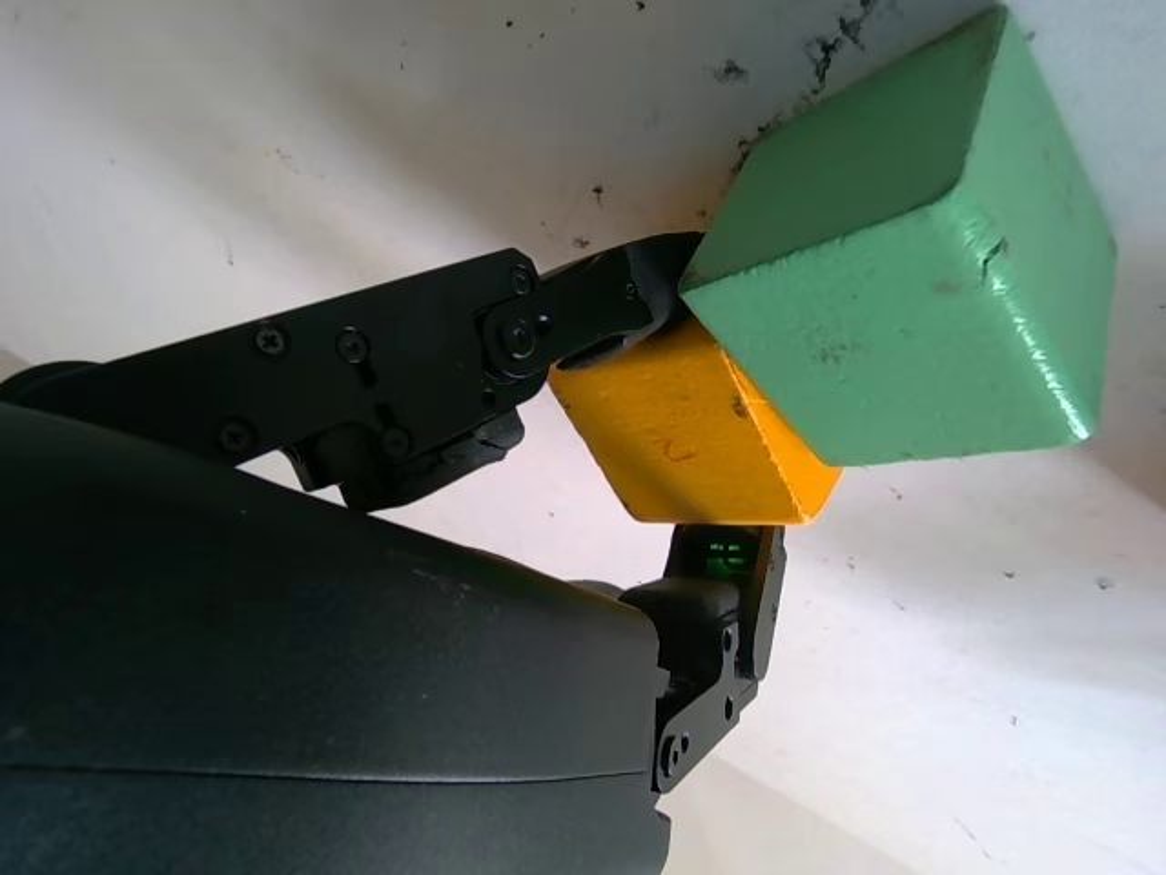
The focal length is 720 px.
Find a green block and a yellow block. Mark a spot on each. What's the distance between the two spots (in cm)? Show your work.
Green block: pixel (900, 268), depth: about 9.1 cm
Yellow block: pixel (689, 445), depth: about 13.3 cm
Offset in the image plane: about 3.2 cm
Depth offset = 13.3 - 9.1 = 4.2 cm
Total distance = sqrt(offset in the image plane^2 + depth offset^2) = sqrt(3.2^2 + 4.2^2) = 5.3 cm
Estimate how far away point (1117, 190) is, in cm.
11.8
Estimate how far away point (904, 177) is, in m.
0.091
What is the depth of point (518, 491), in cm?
35.8
